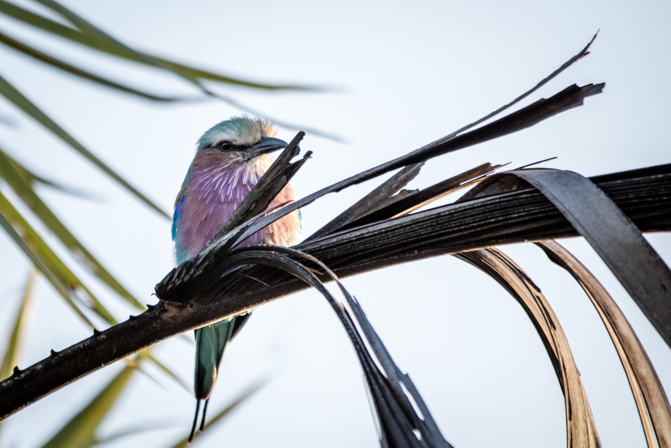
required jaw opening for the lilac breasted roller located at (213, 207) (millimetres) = 117
